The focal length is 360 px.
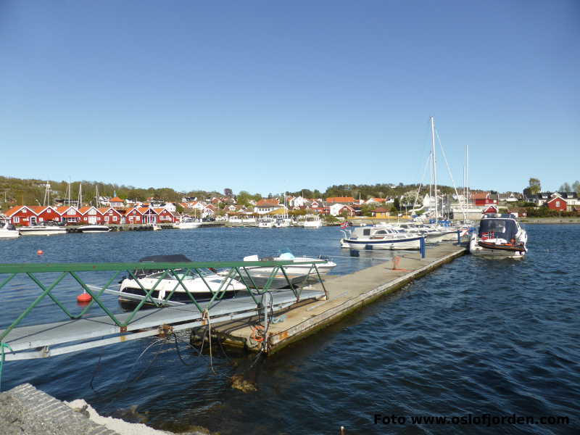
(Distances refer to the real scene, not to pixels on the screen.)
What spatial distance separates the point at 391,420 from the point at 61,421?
6242 mm

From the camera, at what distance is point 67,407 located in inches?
245

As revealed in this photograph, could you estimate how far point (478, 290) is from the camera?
813 inches

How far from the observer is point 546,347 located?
38.9ft

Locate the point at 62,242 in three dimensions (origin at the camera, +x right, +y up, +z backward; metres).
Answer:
(-38.13, -4.20, -60.06)

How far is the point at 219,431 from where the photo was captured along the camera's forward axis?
7.04 meters

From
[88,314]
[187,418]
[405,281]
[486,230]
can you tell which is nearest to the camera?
[187,418]

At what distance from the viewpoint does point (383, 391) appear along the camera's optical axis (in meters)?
9.02

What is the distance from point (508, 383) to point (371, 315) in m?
6.49

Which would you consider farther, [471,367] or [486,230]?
[486,230]

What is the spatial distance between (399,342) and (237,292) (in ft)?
27.7

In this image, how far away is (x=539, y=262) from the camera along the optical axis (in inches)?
1236

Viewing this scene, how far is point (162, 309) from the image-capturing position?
10.3 metres

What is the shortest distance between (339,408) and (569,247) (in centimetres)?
4857

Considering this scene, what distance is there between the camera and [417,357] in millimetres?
11133

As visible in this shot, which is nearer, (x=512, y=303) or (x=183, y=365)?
(x=183, y=365)

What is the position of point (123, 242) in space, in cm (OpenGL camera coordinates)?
(-2813, -423, -6053)

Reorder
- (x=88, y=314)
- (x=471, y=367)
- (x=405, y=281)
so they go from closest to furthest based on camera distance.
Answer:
(x=471, y=367)
(x=88, y=314)
(x=405, y=281)

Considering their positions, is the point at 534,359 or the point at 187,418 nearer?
the point at 187,418

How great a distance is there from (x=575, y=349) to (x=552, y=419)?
207 inches

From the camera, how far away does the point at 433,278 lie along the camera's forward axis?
23.9 metres

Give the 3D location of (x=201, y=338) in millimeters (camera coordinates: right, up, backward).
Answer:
(-2870, -3957, -11664)

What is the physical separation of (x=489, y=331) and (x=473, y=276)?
12.5m
